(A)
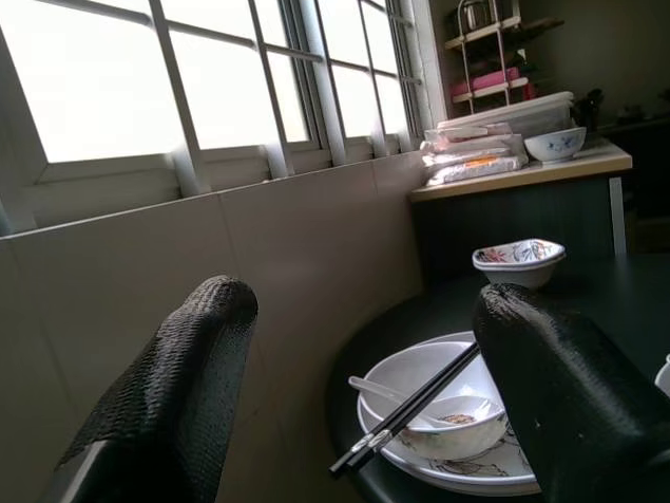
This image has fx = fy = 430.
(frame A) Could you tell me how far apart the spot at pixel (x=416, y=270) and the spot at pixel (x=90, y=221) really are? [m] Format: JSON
{"result_m": 0.734}
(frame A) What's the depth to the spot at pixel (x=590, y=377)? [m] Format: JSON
{"result_m": 0.063}
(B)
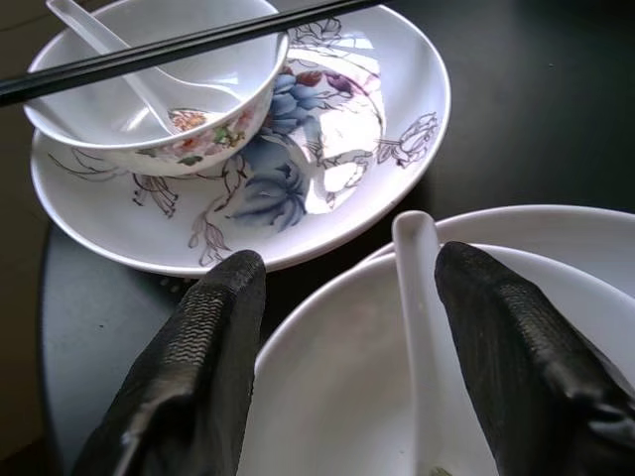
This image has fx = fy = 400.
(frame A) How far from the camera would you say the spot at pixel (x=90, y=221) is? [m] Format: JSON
{"result_m": 0.330}
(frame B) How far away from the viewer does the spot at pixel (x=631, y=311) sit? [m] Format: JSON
{"result_m": 0.132}
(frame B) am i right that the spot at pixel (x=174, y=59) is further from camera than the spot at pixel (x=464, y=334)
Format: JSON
{"result": true}
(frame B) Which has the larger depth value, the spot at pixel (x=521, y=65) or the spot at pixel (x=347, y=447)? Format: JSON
{"result": "spot at pixel (x=521, y=65)"}
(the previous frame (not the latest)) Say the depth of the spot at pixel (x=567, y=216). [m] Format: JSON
{"result_m": 0.836}
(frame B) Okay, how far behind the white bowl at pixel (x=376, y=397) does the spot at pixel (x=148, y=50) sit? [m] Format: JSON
{"result_m": 0.042}
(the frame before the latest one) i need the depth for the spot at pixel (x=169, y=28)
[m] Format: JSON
{"result_m": 0.512}
